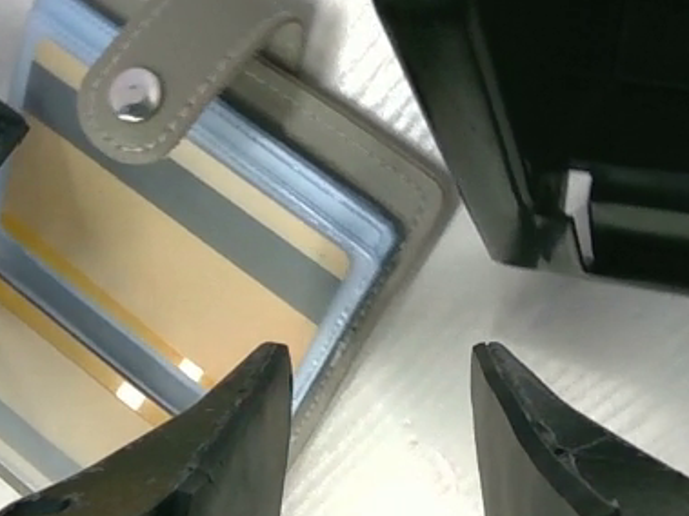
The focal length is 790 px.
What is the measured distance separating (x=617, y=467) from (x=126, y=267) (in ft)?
0.450

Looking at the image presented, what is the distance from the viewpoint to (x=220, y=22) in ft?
0.483

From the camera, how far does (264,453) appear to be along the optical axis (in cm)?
11.3

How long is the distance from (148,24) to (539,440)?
0.335 feet

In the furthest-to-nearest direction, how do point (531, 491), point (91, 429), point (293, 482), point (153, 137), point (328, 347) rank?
point (91, 429)
point (293, 482)
point (328, 347)
point (153, 137)
point (531, 491)

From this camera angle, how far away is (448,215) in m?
0.154

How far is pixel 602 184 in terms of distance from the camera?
10.6 centimetres

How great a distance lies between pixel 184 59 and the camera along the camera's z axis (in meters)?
0.145

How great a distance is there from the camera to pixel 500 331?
0.156 m

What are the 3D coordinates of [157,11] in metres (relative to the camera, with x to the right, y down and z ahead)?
(-0.034, -0.045, 0.147)

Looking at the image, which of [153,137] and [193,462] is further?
[153,137]

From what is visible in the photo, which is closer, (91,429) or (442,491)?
(442,491)

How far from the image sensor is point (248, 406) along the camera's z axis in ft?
0.358

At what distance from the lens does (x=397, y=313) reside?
0.166 m

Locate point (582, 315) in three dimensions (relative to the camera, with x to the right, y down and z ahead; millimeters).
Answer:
(45, 11, 147)

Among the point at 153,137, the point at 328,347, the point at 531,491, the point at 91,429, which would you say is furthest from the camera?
the point at 91,429

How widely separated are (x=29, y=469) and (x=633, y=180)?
203 millimetres

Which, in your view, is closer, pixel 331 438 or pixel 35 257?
pixel 331 438

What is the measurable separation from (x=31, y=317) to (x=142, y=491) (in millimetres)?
148

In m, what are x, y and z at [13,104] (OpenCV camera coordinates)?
(-0.077, -0.036, 0.188)

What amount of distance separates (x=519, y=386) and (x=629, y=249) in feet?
0.084

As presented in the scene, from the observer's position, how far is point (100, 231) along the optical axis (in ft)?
0.629

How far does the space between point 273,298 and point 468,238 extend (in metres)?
0.048
